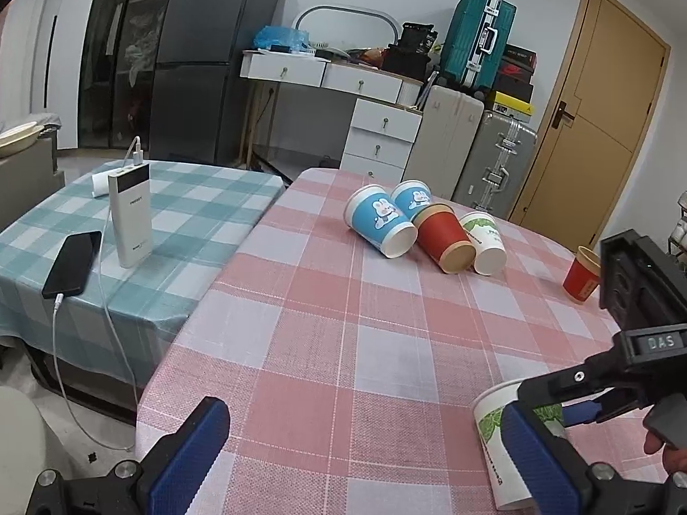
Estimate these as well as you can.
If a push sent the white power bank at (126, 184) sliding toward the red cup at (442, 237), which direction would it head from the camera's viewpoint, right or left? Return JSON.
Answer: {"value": "right"}
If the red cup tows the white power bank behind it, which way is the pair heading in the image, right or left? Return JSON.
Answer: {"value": "right"}
